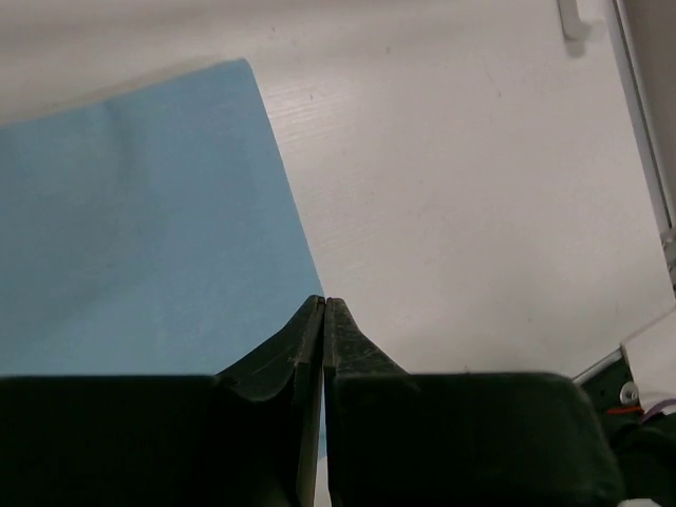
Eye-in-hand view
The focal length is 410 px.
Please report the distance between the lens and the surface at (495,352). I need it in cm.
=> 40.4 centimetres
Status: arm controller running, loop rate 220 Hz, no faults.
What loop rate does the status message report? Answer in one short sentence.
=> The reported loop rate is 220 Hz.
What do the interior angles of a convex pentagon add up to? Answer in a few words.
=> 540 degrees
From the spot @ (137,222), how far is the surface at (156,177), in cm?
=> 3.4 centimetres
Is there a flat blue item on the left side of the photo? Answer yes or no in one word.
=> Yes
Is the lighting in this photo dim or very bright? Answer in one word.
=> Dim
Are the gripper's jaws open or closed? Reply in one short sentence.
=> The gripper's jaws are closed, with their tips together.
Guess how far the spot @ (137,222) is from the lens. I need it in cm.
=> 28.8 centimetres
